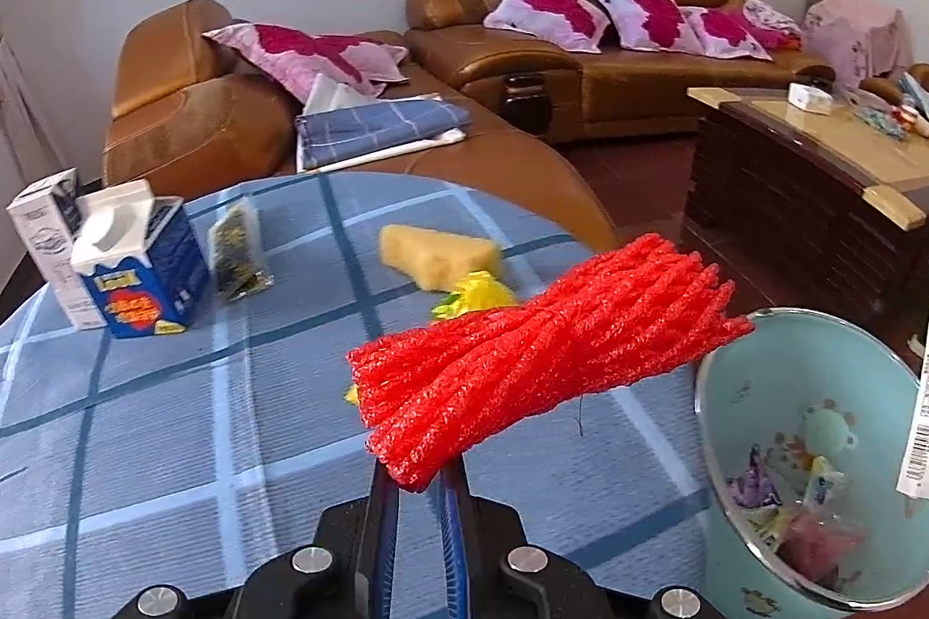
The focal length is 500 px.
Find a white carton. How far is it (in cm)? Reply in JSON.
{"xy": [44, 213], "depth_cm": 28.2}
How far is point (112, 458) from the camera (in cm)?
26.2
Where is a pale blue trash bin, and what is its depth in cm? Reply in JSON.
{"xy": [804, 384], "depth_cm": 31.6}
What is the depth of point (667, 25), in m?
1.778
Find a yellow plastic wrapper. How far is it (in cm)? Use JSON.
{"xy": [477, 290], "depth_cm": 25.9}
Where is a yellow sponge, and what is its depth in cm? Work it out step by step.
Pixel: (436, 260)
Edges: (433, 290), (442, 232)
Size in pixels = √((442 − 433)² + (290 − 232)²) = 59 px
Physical size ≈ 3.9 cm
Distance from the camera = focal length × physical size / size in pixels = 500 × 3.9 / 59 = 33.1 cm
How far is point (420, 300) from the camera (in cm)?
32.7
